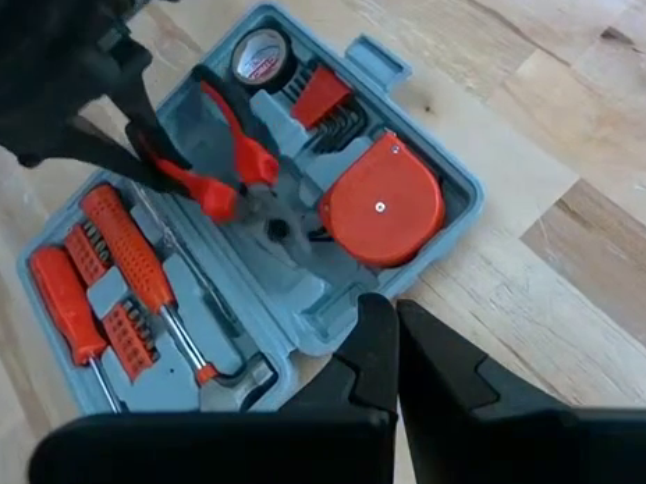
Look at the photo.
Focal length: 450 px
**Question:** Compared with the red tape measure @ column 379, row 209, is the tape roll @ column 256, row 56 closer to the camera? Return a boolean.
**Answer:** false

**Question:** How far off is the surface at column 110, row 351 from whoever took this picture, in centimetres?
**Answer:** about 27.8 centimetres

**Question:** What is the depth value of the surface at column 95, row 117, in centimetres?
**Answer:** about 35.1 centimetres

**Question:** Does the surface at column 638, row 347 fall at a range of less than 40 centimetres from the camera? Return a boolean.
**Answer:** true

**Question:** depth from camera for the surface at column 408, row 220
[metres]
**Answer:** about 0.213 metres

